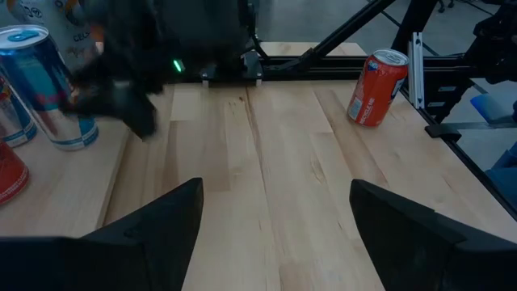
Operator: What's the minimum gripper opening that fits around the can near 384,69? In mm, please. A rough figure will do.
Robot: about 60mm
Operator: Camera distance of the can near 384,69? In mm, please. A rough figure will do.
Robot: about 391mm
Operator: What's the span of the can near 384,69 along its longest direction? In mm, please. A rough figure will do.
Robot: about 127mm
